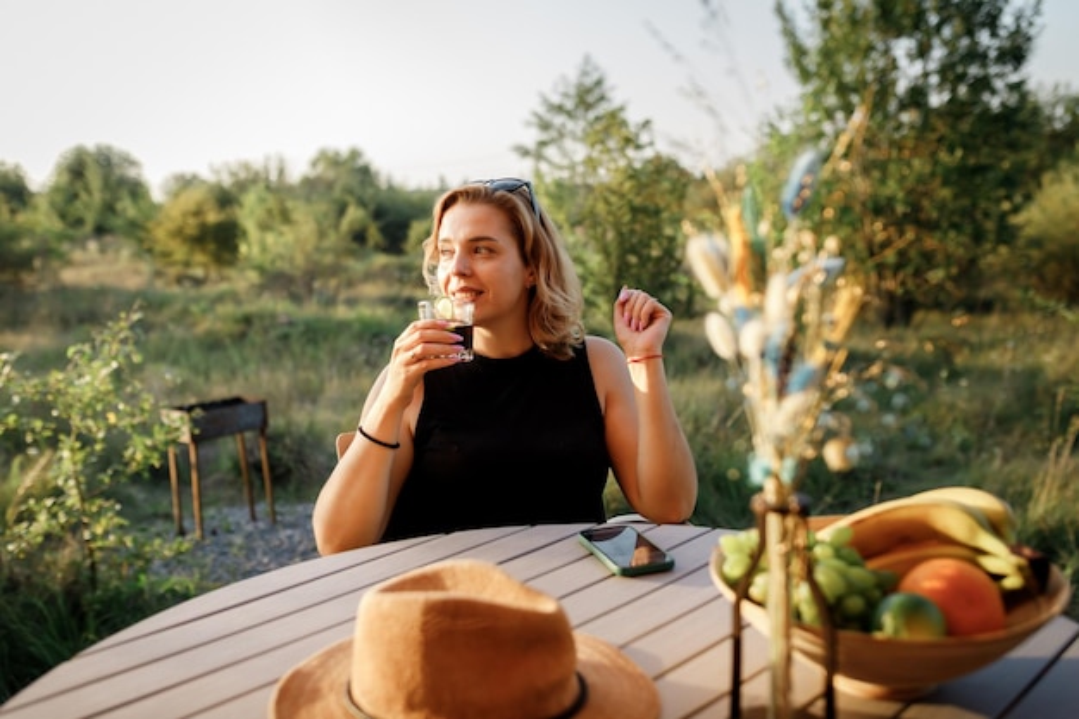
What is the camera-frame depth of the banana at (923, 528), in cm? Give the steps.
Opposite edges: (830, 526), (1018, 557)
Actual size parallel to the image plane ≈ 25.8 cm
Size in pixels = √((1018 - 830)² + (557 - 526)²) = 191 px
Focal length ≈ 830 px
Depth = focal length × actual size / size in pixels = 830 × 25.8 / 191 = 112.1 cm
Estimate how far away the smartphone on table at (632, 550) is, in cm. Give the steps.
Opposite edges: (579, 532), (674, 565)
Actual size parallel to the image plane ≈ 20.3 cm
Size in pixels = √((674 - 579)² + (565 - 532)²) = 101 px
Depth = focal length × actual size / size in pixels = 830 × 20.3 / 101 = 166.8 cm
